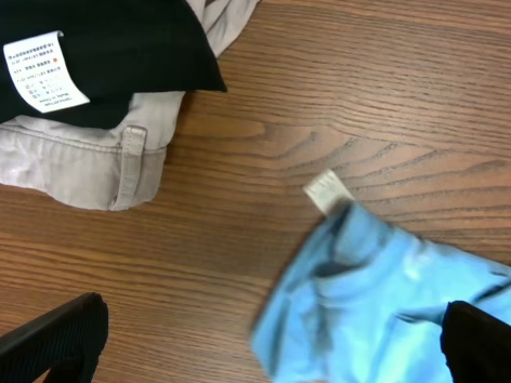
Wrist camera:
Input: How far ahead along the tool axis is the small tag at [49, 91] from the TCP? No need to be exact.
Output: Counting only the direction the gripper points, the small tag at [49, 91] is ahead of the jaw tips by 9 cm.
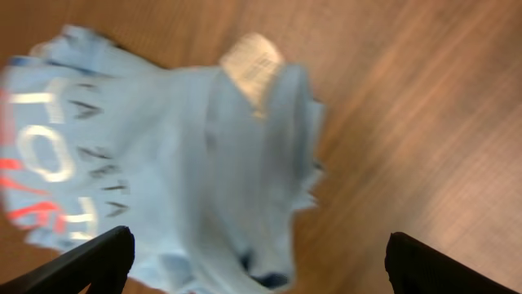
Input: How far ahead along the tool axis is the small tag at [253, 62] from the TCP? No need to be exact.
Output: Counting only the direction the gripper points, the small tag at [253, 62] is ahead of the jaw tips by 12 cm.
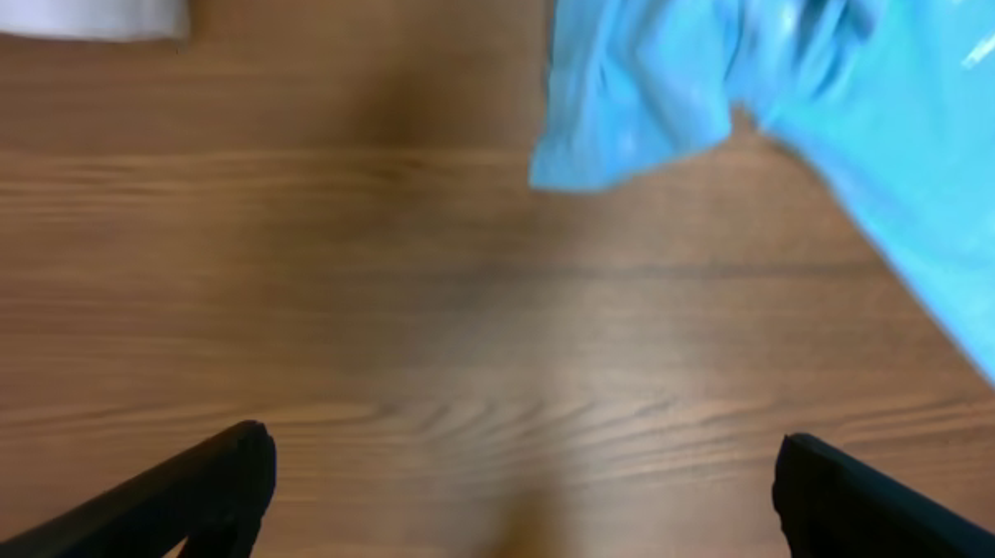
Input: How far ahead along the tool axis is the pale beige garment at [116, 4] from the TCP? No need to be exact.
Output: Counting only the direction the gripper points, the pale beige garment is ahead of the jaw tips by 16 cm.
